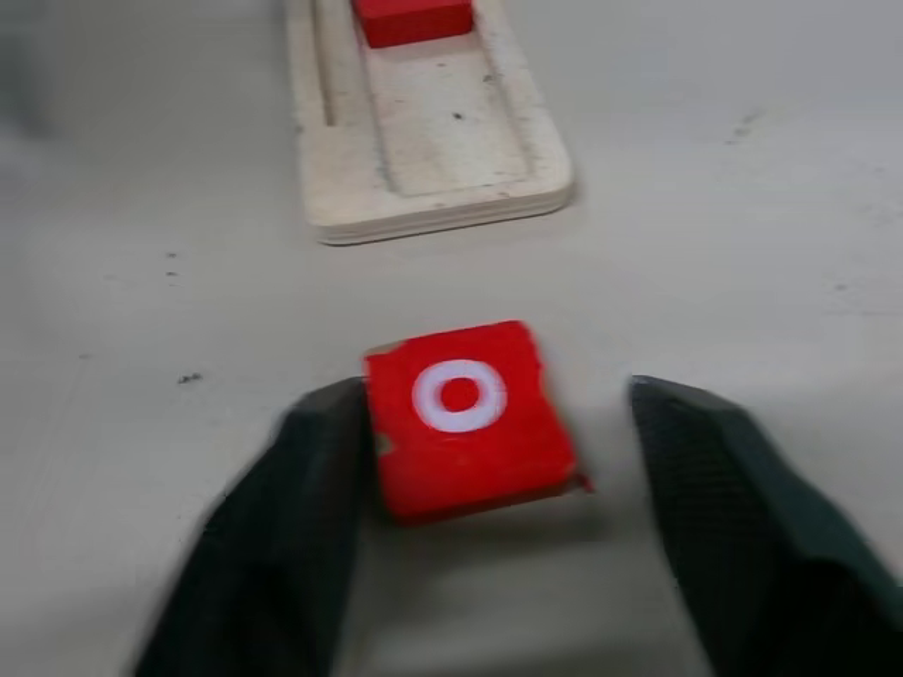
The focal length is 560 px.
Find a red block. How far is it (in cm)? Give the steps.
Location: (418, 24)
Opposite edges: (361, 23), (473, 23)
Size in the image = 473 - 361 = 112 px
True size ≈ 3.1 cm
Depth = focal length · true size / size in the image = 560 · 3.1 / 112 = 15.5 cm
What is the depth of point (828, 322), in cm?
10.8
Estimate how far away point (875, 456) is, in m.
0.094
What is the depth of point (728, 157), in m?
0.132
